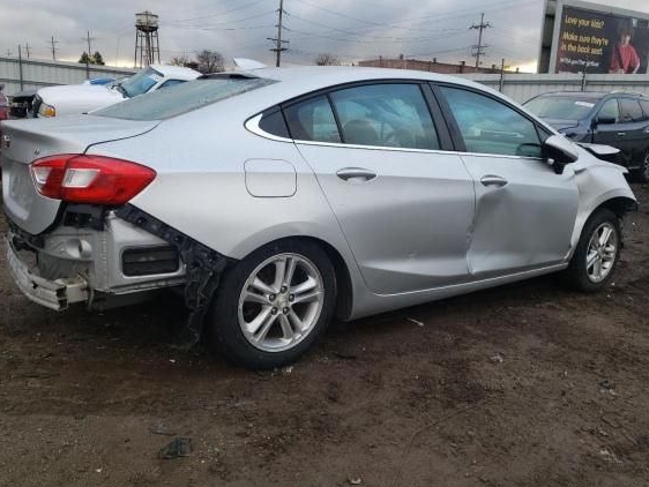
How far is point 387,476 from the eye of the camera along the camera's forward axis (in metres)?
2.42

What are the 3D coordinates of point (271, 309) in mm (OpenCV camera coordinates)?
(-264, 333, 3065)

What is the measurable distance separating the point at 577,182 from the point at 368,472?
3004mm

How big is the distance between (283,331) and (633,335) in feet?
8.06

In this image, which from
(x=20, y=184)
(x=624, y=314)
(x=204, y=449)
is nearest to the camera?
(x=204, y=449)

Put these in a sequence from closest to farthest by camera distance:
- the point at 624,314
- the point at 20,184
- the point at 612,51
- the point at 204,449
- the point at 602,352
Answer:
the point at 204,449, the point at 20,184, the point at 602,352, the point at 624,314, the point at 612,51

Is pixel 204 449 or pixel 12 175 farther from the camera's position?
pixel 12 175

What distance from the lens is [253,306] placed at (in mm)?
3113

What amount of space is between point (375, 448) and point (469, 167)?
1898mm

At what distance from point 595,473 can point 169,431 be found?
1786 millimetres

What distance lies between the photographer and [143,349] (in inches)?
132

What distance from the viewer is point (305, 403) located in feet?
9.52

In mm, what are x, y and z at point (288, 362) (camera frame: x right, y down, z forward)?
(-190, 623, 3194)

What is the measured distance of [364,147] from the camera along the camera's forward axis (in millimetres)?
3344

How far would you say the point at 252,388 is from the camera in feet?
9.81

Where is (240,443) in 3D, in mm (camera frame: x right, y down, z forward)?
(-349, 833, 2550)

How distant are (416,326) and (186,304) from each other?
5.55ft

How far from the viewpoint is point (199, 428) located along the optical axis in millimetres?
2630

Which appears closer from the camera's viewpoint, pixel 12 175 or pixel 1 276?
pixel 12 175

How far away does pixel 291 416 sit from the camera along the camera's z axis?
278cm

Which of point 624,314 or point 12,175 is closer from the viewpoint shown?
point 12,175

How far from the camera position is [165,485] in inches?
89.2

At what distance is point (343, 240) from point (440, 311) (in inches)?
54.2
